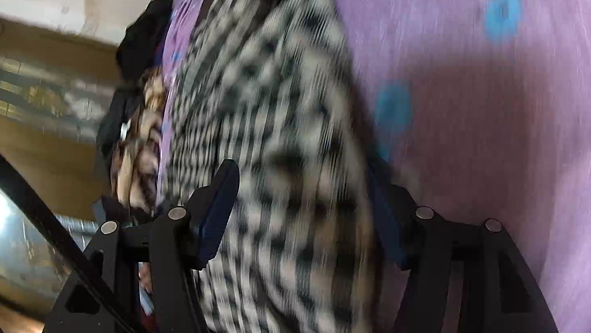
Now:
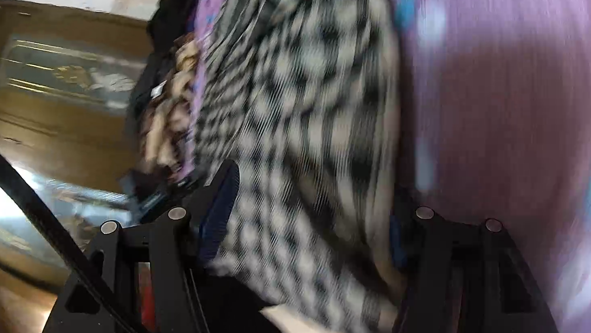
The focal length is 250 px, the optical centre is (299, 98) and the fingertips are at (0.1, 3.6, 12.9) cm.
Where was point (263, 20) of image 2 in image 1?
[224, 109]
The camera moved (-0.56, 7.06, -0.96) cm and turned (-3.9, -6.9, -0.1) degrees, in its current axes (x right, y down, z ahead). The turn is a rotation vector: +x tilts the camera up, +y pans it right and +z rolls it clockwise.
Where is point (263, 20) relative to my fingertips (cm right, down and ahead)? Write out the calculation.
In image 1: (224, 109)
Lens distortion: small
With the camera's turn undone = (224, 109) rotated by (3.9, 6.9, 0.1) degrees = (256, 92)
Disparity in y = 92 − 20 = 72 px
Pixels from centre = 92 − 98 = -6 px
Depth = (focal length × move down − pixels from centre × move ahead) ÷ disparity = (250 × 7.06 − (-6) × (-0.96)) ÷ 72 = (1765 − 5.76) ÷ 72 = 1759.24 ÷ 72 = 24.4 cm
Right of the camera ≈ -3.7 cm
Down from the camera ≈ -7.8 cm
From the fingertips = (right, down, depth) − fingertips = (-3.7, -7.8, 24.4) − (0.1, 3.6, 12.9) = (-3.8, -11.4, 11.5) cm
Between the fingers? no
